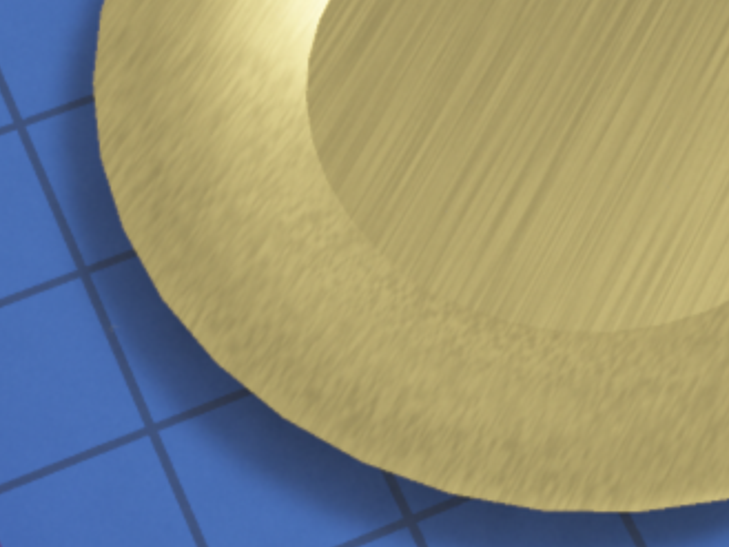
Checking: how far is the plate at pixel (583, 98) from pixel (337, 357)?
Answer:
10.3 cm
Check whether the distance from the camera to the plate at pixel (583, 98) is below 40 cm.
Answer:
no
How far are pixel (535, 448) and pixel (180, 472) from each other?
Answer:
8.8 cm
Distance from pixel (337, 21) to pixel (165, 226)?
Answer:
8.2 cm
What is the depth value of pixel (535, 448)?
Answer:
55.0 cm
Pixel (337, 357) is how far from the camera?
Answer:
56.4 cm
